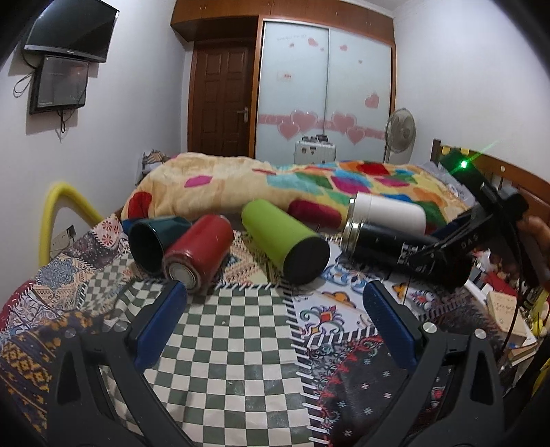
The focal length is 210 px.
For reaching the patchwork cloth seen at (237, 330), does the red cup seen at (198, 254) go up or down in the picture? down
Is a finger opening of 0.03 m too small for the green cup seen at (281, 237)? yes
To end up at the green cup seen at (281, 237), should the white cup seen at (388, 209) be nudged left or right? left
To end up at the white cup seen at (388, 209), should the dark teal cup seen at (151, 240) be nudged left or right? right
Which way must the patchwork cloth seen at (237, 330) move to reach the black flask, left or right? right
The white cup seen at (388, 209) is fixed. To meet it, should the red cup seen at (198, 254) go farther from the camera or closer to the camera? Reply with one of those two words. farther
